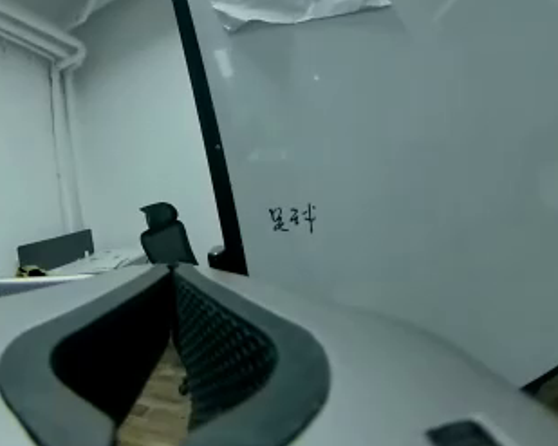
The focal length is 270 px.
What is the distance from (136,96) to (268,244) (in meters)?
2.529

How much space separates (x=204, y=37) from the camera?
0.881 feet

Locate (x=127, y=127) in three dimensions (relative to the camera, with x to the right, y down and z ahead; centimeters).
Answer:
(-141.4, -86.5, 219.7)

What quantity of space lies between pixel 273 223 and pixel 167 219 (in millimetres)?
1730

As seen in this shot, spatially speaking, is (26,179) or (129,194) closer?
(26,179)

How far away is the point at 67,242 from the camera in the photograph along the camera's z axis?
6.629ft

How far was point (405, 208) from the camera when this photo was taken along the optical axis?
31.3 cm

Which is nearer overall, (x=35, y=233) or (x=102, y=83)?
(x=35, y=233)

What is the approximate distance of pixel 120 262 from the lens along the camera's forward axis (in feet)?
6.745

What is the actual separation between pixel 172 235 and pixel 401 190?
1.781 metres

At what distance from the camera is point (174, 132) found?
2.202 m

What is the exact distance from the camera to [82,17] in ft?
5.315

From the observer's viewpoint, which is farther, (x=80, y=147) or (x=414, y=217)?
(x=80, y=147)

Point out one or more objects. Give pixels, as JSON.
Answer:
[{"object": "whiteboard", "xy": [450, 127]}]

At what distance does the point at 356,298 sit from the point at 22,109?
2.836 m

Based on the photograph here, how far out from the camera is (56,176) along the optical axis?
2.038 m

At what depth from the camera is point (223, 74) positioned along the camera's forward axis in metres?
0.280

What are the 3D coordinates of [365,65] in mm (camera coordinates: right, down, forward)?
(107, -164, 282)
